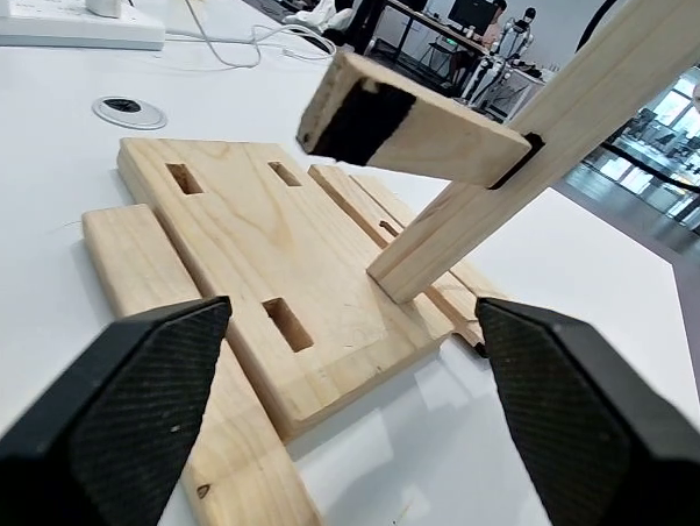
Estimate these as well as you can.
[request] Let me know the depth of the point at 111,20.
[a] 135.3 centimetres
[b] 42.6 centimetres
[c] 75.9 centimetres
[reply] b
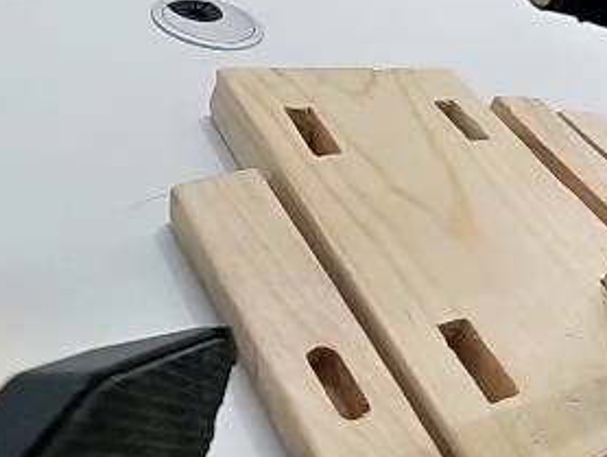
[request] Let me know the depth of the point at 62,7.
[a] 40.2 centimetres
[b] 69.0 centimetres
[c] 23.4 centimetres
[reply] a
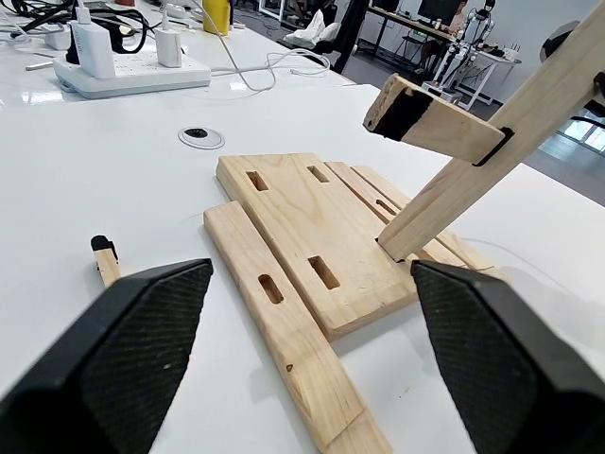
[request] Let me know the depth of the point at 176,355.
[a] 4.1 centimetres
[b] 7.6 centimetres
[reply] b
